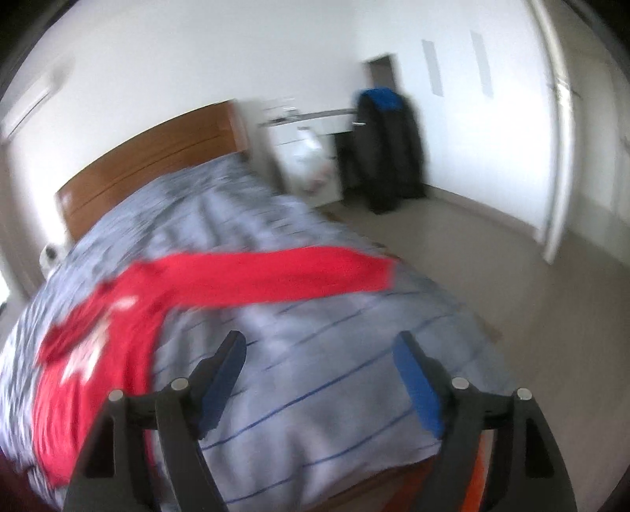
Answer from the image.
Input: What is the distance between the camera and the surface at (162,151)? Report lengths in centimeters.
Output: Looks like 140.5 centimeters.
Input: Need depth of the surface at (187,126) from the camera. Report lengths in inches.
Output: About 55.8 inches from the camera.
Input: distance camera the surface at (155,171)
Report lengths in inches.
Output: Roughly 56.5 inches.
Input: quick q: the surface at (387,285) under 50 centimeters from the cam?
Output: Yep
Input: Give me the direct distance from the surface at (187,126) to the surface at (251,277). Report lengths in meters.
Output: Approximately 1.803 meters.
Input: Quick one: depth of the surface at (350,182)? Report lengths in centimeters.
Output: Close to 185.9 centimeters.
